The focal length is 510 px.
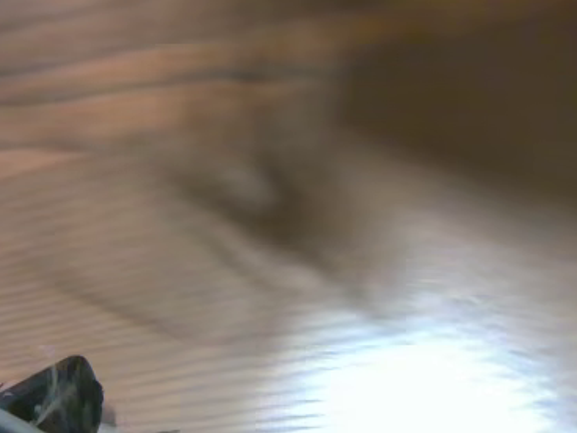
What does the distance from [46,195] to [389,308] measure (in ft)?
0.478

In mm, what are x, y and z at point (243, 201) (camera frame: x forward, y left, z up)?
(188, 15, 5)

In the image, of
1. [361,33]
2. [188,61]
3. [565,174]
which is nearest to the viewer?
[565,174]

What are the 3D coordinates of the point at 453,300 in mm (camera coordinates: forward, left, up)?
(163, -55, -28)

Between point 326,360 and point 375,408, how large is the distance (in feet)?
0.078

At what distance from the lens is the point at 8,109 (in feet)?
0.732

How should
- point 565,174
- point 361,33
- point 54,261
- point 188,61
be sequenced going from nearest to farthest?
point 565,174, point 361,33, point 188,61, point 54,261

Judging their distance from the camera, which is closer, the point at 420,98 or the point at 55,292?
the point at 420,98

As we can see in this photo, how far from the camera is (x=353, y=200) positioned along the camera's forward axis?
0.173m

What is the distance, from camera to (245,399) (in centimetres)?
19.1

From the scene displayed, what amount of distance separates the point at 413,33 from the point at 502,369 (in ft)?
0.373

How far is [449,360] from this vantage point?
16.4 cm

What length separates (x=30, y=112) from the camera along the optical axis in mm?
219

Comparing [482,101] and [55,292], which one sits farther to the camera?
[55,292]

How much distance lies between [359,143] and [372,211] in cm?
2.3

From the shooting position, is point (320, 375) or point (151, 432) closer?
point (320, 375)

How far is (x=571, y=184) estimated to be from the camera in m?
0.148

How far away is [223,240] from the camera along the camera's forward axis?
192mm

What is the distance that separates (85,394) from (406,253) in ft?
0.354

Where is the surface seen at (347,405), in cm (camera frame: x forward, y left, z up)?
(17.7, -2.1, -6.7)

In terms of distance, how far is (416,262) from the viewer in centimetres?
16.6

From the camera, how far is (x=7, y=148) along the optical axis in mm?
225

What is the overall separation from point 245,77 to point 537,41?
99 mm
